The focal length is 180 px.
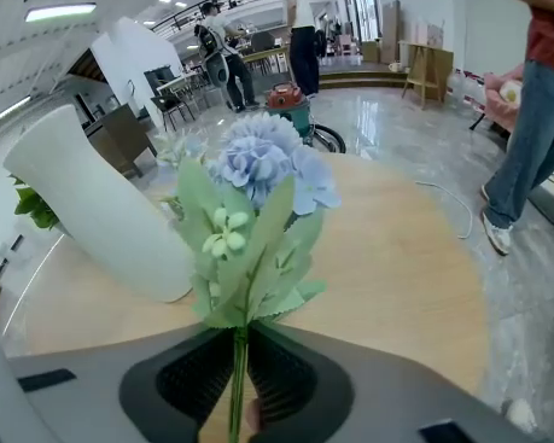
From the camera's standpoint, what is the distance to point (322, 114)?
5.972 ft

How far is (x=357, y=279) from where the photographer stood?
200mm

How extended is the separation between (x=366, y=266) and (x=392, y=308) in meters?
0.056

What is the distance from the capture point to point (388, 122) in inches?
59.64

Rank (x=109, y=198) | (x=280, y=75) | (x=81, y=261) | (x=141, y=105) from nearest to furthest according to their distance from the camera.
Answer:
(x=109, y=198) → (x=81, y=261) → (x=280, y=75) → (x=141, y=105)

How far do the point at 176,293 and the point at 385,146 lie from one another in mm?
1529

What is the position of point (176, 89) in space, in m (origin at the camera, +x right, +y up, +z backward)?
(-1.878, 2.692, -2.877)

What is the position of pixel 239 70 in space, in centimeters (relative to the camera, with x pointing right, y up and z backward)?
(-43.8, 213.2, -214.1)

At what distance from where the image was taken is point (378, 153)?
3.877 ft

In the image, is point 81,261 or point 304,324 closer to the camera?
point 304,324

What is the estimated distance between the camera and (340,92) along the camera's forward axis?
2.389 meters

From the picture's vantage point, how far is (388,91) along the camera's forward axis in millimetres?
2278

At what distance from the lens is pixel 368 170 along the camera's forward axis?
0.327 meters

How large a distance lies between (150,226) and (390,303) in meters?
0.262

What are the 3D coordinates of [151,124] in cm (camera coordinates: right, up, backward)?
(-296.8, 245.4, -355.5)

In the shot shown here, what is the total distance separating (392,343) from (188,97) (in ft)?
14.135

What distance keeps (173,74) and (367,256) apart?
6261mm

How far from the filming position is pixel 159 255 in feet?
0.533

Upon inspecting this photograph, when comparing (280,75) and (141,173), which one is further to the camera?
(280,75)

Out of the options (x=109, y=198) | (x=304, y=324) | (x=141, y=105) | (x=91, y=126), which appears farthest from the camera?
(x=141, y=105)

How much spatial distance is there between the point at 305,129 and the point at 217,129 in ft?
4.516

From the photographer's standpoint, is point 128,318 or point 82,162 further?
point 128,318

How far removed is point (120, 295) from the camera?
21.8 centimetres
